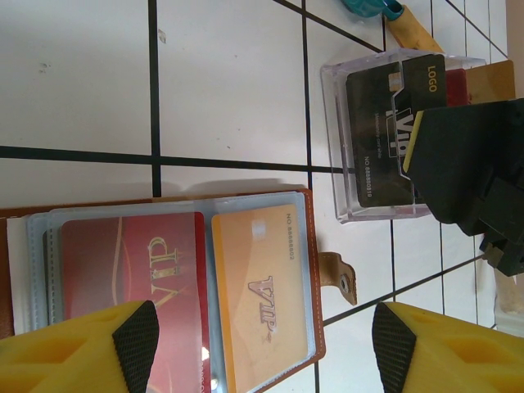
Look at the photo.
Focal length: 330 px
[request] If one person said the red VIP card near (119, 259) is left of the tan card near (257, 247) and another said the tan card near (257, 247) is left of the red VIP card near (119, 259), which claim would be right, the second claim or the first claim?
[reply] The first claim
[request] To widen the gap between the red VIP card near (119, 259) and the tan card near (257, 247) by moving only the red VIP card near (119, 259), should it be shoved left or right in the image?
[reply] Left
